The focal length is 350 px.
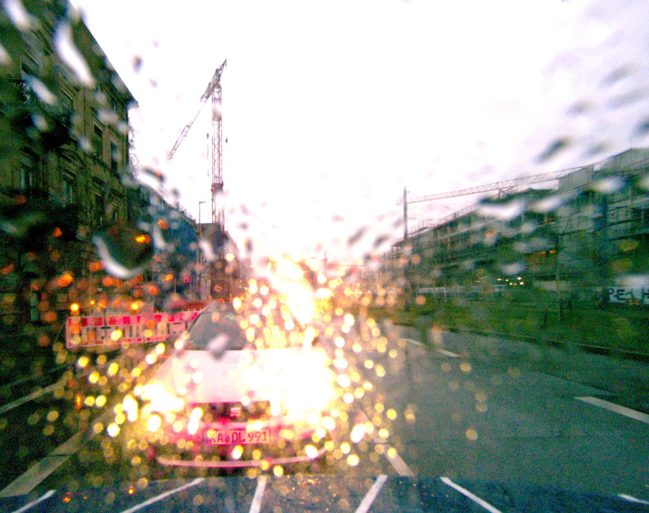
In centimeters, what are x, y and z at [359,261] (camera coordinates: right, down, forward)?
(377, 87, 4425)

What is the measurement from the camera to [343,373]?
23.2ft

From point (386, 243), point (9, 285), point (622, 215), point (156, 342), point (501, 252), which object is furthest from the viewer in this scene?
point (501, 252)

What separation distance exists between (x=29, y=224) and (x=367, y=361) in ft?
41.3

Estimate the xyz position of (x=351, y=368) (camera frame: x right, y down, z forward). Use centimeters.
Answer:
(54, 243, 761)

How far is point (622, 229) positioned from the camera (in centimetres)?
5437

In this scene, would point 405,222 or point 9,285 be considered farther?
point 405,222

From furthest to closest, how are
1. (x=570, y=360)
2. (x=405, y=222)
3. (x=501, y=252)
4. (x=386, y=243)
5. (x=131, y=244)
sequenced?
(x=501, y=252) > (x=386, y=243) > (x=405, y=222) > (x=131, y=244) > (x=570, y=360)

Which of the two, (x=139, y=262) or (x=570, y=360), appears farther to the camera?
(x=139, y=262)

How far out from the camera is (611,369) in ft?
25.5

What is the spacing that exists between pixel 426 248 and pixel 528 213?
2229 inches

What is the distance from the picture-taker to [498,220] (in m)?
76.5

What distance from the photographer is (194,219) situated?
37.2 meters

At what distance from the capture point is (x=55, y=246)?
13886 millimetres

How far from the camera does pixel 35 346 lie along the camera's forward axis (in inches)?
340

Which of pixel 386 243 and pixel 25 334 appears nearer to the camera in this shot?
pixel 25 334

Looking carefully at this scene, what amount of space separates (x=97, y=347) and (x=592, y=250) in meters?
66.1

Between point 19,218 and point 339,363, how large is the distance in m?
12.3

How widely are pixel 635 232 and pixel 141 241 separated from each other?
59053 millimetres

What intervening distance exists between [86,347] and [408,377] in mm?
8787

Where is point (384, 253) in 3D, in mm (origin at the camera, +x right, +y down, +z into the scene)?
(5123, -94, 33965)

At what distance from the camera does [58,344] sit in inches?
360

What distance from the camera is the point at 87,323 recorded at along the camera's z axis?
9208 mm
